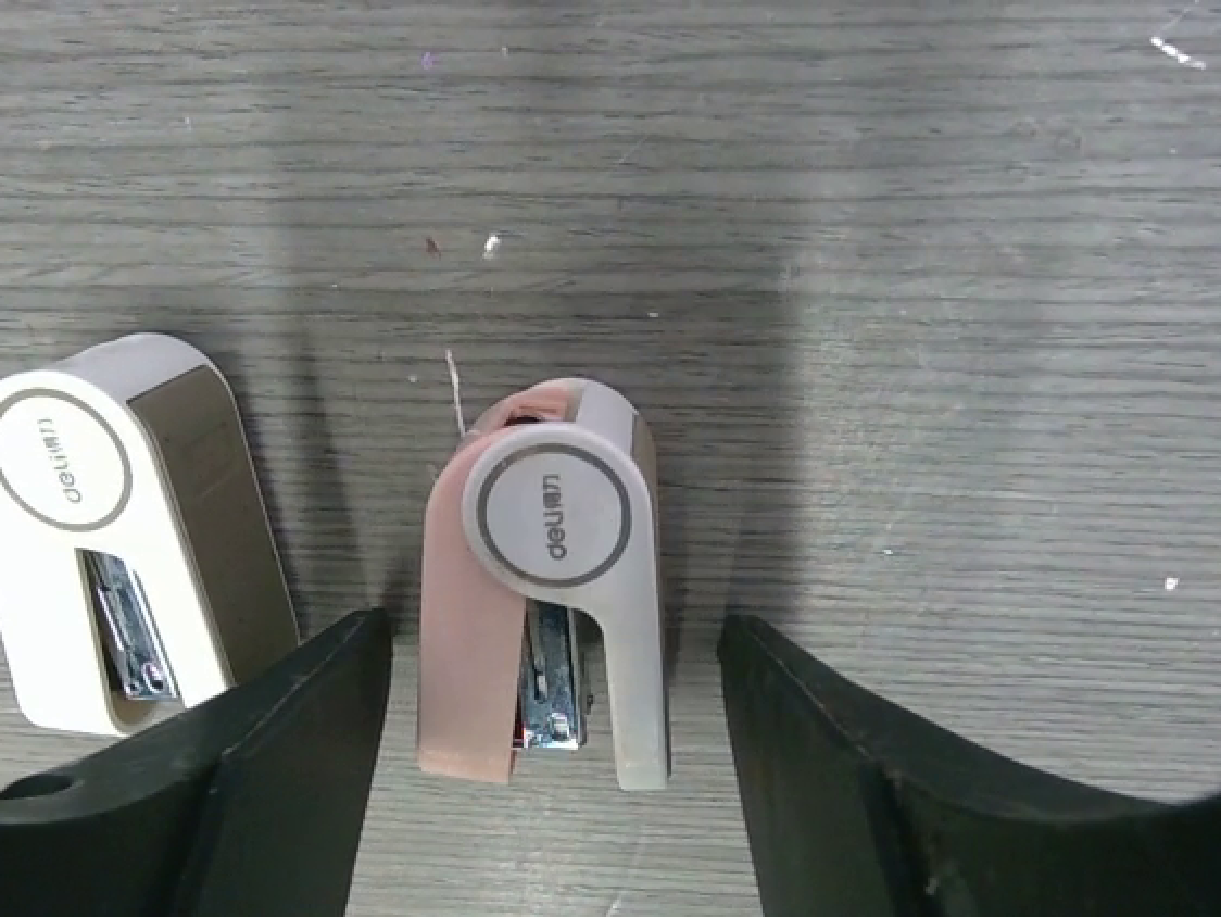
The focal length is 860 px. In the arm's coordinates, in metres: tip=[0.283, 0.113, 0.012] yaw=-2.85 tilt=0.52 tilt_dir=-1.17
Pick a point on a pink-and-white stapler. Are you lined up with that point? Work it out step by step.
Pink-and-white stapler: pixel (548, 579)
Where the gripper would land: (553, 633)
Offset right in the picture ≈ 0.002 m
Offset up in the picture ≈ 0.021 m
Picture right, in the arm's axes = (cos(yaw), sin(yaw)) = (cos(-2.85), sin(-2.85)) = (-0.958, -0.287)
Picture up, in the arm's axes = (-sin(yaw), cos(yaw)) = (0.287, -0.958)
Move = offset right * picture right + offset up * picture up = 0.002 * (-0.958, -0.287) + 0.021 * (0.287, -0.958) = (0.004, -0.021) m
New position = tip + move = (0.283, 0.113) + (0.004, -0.021) = (0.287, 0.092) m
Length of the move = sqrt(0.004^2 + (-0.021)^2) = 0.021 m
Lined up (within 0.02 m)? 0.021 >= 0.02, so no
